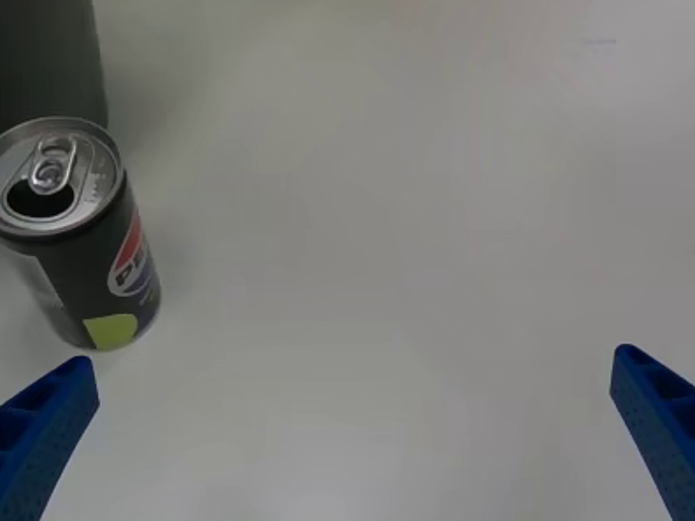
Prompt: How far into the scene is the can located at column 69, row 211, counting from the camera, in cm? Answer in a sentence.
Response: The can located at column 69, row 211 sits 24 centimeters from the camera.

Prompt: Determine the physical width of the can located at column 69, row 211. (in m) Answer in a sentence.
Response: The width of the can located at column 69, row 211 is 0.05 meters.

